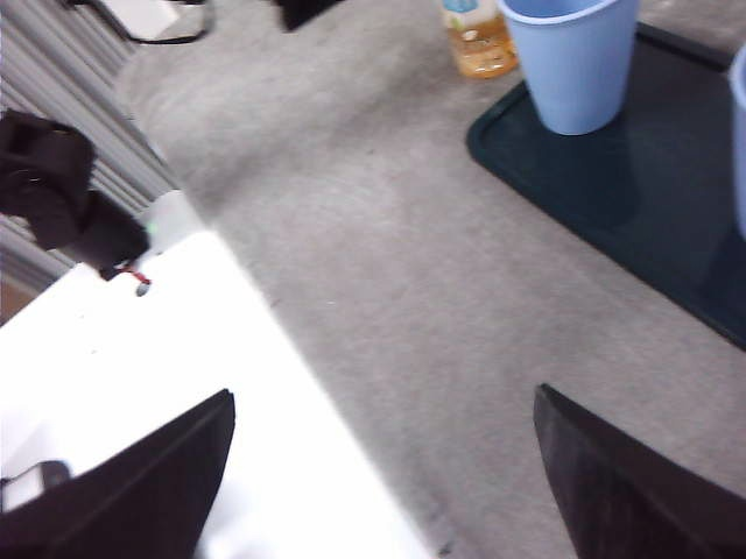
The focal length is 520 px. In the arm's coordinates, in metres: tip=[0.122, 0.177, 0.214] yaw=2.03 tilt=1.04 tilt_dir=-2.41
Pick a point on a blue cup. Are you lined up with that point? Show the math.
Blue cup: at (574, 43)
Spot straight below the gripper: (538, 538)
Gap right in the picture ≈ 0.076 m
Gap up in the picture ≈ 0.238 m
Picture right, in the arm's axes = (cos(yaw), sin(yaw)) = (cos(2.03), sin(2.03)) = (-0.443, 0.896)
Picture up, in the arm's axes = (-sin(yaw), cos(yaw)) = (-0.896, -0.443)
Move = gap right × picture right + gap up × picture up = 0.076 × (-0.443, 0.896) + 0.238 × (-0.896, -0.443) = (-0.247, -0.037) m
Goal = tip + move = (0.122, 0.177) + (-0.247, -0.037) = (-0.125, 0.140) m
Length of the move = √((-0.247)² + (-0.037)²) = 0.250 m
Lined up (within 0.02 m)? 0.250 ≥ 0.02, so no
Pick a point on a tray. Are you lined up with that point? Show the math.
Tray: at (641, 186)
Spot straight below the gripper: (538, 538)
Gap right in the picture ≈ 0.098 m
Gap up in the picture ≈ 0.197 m
Picture right, in the arm's axes = (cos(yaw), sin(yaw)) = (cos(2.03), sin(2.03)) = (-0.443, 0.896)
Picture up, in the arm's axes = (-sin(yaw), cos(yaw)) = (-0.896, -0.443)
Move = gap right × picture right + gap up × picture up = 0.098 × (-0.443, 0.896) + 0.197 × (-0.896, -0.443) = (-0.220, 0.001) m
Goal = tip + move = (0.122, 0.177) + (-0.220, 0.001) = (-0.098, 0.178) m
Length of the move = √((-0.220)² + 0.001²) = 0.220 m
Lined up (within 0.02 m)? 0.220 ≥ 0.02, so no
